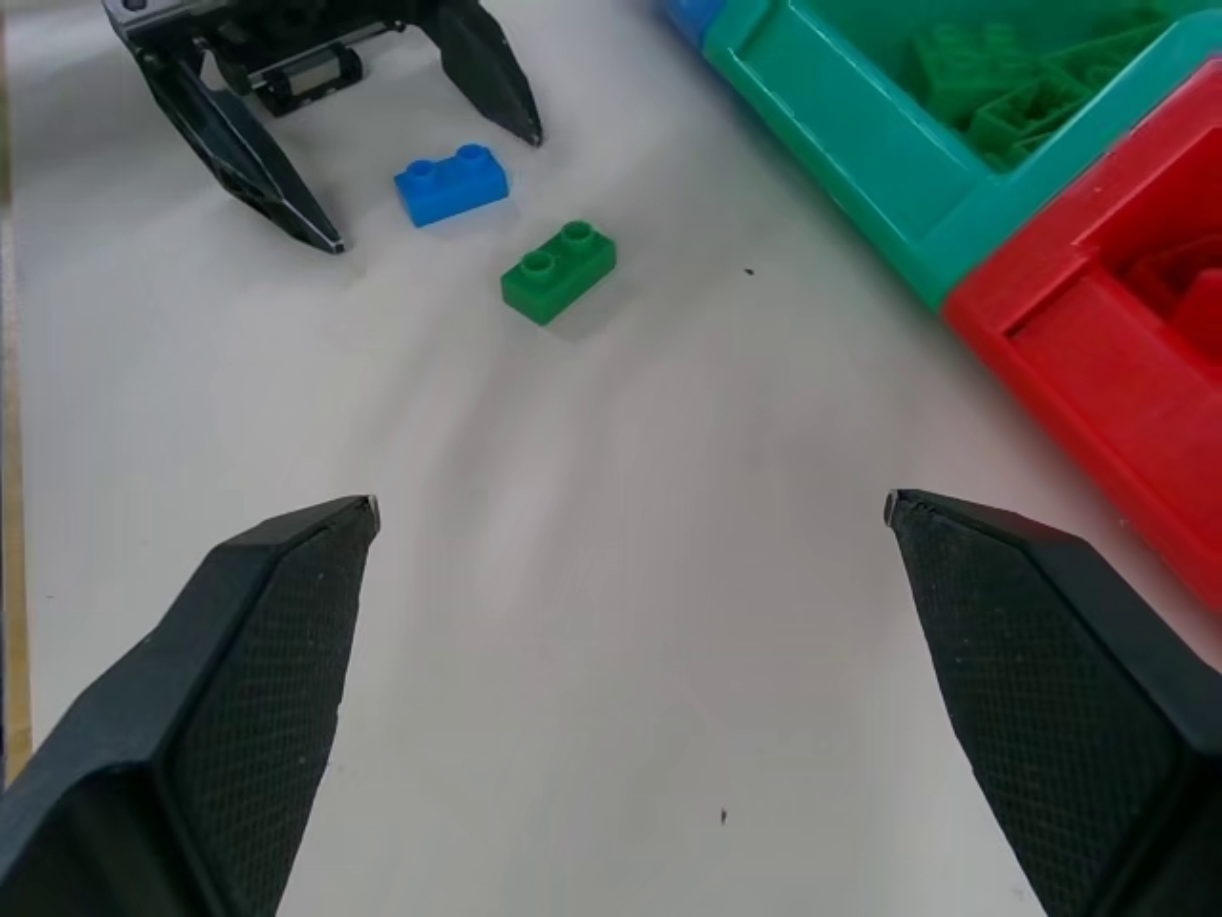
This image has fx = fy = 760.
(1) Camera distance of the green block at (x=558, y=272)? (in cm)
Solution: I'd say 21.3 cm.
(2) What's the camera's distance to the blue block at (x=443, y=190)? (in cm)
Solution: The blue block at (x=443, y=190) sits about 22.9 cm away.
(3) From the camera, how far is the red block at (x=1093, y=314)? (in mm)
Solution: I'd say 150 mm.
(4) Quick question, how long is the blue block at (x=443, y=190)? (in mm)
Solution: I'd say 32 mm.
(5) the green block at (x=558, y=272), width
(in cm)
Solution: Close to 1.7 cm.
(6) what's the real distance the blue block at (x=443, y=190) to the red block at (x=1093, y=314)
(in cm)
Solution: ~17.5 cm
